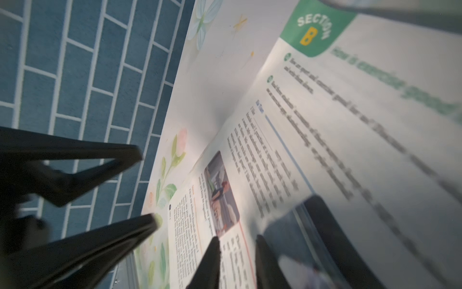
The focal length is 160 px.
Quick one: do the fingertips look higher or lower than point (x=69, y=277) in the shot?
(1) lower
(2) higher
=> 2
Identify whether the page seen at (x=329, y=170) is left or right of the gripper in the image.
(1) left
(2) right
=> 2
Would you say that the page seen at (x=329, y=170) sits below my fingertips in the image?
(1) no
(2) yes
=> 1
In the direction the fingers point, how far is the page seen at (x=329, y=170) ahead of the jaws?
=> 1.1 cm
